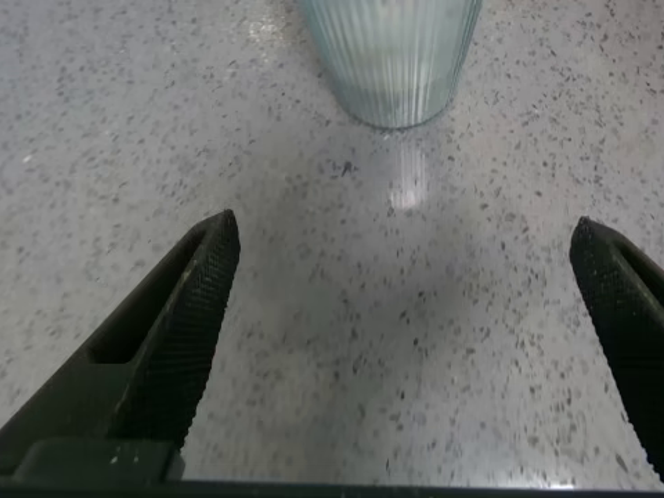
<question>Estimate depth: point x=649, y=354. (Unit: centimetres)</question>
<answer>8.3 cm</answer>
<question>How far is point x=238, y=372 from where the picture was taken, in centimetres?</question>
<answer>22.3 cm</answer>
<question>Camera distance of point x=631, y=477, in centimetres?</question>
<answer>18.2 cm</answer>
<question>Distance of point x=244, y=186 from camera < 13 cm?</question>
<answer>No</answer>
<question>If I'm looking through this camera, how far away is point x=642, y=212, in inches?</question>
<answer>8.2 in</answer>
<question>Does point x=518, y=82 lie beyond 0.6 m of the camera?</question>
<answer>No</answer>
